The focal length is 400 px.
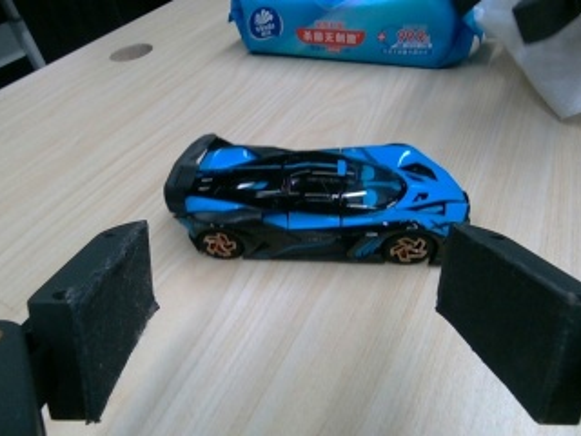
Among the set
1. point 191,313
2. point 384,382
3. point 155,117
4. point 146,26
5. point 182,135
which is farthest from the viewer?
point 146,26

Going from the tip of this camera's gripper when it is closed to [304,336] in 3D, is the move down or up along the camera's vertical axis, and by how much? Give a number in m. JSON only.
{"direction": "down", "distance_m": 0.044}

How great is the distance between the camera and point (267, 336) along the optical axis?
0.561ft

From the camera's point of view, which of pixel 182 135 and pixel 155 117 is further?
pixel 155 117

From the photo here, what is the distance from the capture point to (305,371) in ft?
0.521

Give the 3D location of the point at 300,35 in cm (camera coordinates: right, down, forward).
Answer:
(0.8, -16.2, 35.1)

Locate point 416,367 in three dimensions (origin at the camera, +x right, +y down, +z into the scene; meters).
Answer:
(0.049, 0.059, 0.157)

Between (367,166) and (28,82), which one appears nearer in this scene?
(367,166)

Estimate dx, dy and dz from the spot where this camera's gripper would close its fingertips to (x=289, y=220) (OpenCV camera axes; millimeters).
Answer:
(-2, -6, 73)

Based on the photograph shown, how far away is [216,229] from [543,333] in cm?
14.2

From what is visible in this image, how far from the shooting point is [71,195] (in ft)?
0.829

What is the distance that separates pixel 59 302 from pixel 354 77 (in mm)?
318

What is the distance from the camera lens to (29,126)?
32.9cm

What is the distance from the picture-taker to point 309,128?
286 mm

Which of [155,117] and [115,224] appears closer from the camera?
[115,224]

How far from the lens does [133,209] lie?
0.780 feet

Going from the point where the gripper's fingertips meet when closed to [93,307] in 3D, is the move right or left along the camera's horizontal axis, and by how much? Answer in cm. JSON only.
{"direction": "left", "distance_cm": 3.6}

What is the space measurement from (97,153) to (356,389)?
246 millimetres

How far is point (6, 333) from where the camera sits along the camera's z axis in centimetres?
6.0

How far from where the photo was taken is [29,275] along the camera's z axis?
0.674ft

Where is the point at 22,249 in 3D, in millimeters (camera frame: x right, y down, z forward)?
(-158, 19, 220)

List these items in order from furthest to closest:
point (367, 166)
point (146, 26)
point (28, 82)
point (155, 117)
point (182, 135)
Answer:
1. point (146, 26)
2. point (28, 82)
3. point (155, 117)
4. point (182, 135)
5. point (367, 166)

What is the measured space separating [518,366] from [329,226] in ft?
0.364

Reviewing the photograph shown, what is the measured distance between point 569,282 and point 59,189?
11.03 inches

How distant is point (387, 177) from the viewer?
0.670 ft

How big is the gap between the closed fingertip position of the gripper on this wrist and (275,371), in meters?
0.072
